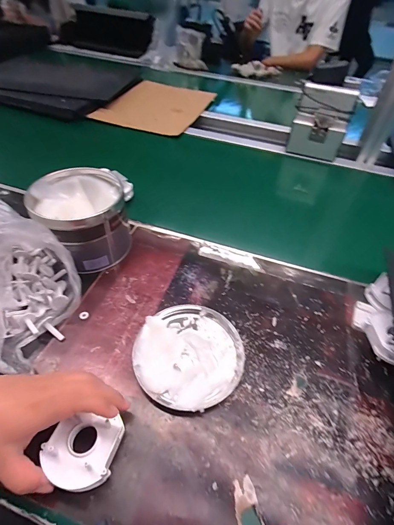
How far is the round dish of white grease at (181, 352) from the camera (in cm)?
34.7
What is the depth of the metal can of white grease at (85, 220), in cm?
44.1
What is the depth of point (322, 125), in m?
0.682
